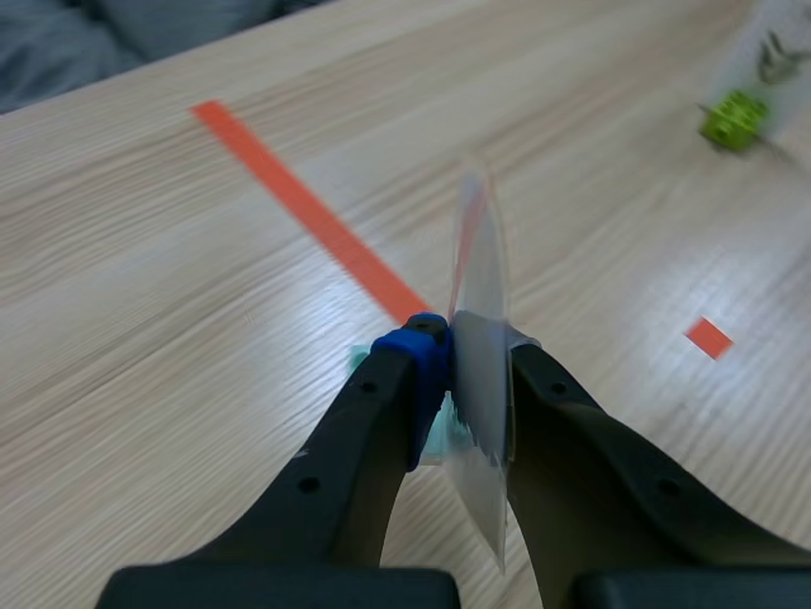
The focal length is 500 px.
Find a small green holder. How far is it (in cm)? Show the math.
Position in the image: (735, 121)
Endpoints: (712, 108), (758, 132)
Size in pixels = sqrt((758 - 712)^2 + (132 - 108)^2) = 52 px
Real size ≈ 3.4 cm
Depth = focal length * real size / size in pixels = 500 * 3.4 / 52 = 32.7 cm
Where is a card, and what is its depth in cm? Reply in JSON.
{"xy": [482, 381], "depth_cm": 10.6}
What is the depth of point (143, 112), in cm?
32.6
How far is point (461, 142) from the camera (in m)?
0.331
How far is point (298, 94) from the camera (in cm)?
34.6
